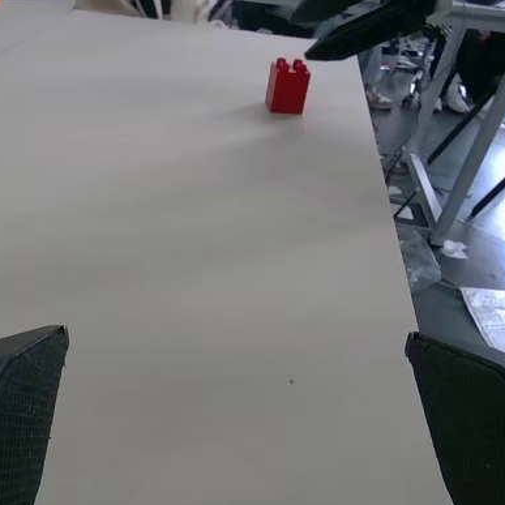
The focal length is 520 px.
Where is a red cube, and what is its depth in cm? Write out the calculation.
Location: (287, 85)
Edge pixels: (267, 82), (307, 88)
Size in the image = sqrt((307 - 267)^2 + (88 - 82)^2) = 40 px
Actual size: about 3.5 cm
Distance = focal length * actual size / size in the image = 520 * 3.5 / 40 = 45.5 cm
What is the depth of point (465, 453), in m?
0.08
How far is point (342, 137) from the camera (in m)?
0.42
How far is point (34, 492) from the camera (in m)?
0.08
